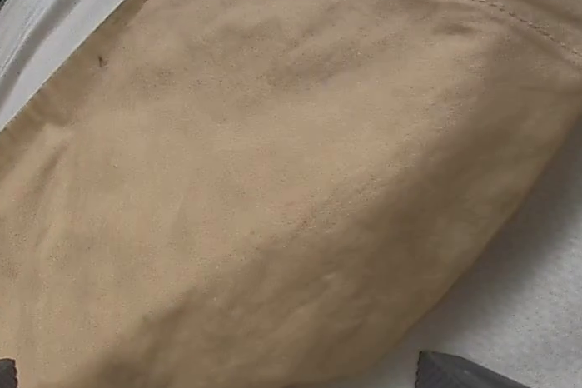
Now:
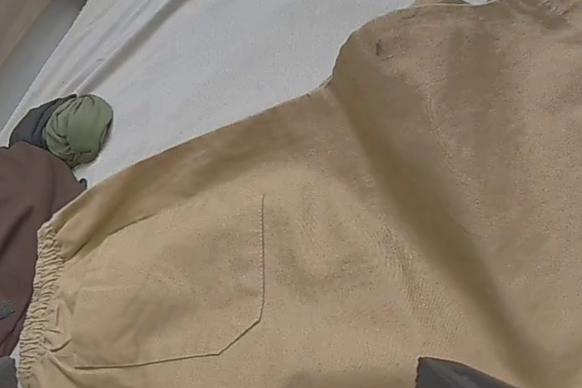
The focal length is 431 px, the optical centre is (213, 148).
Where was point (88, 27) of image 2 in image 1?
out of view
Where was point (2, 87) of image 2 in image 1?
out of view
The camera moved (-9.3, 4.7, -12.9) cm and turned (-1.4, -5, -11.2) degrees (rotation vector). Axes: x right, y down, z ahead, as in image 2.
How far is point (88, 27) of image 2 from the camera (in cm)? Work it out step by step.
Match in image 1: out of view, so can't triangulate
Depth by eye ≈ 99.1 cm
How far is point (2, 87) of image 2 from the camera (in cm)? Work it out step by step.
Match in image 1: out of view, so can't triangulate
Depth by eye ≈ 107.7 cm
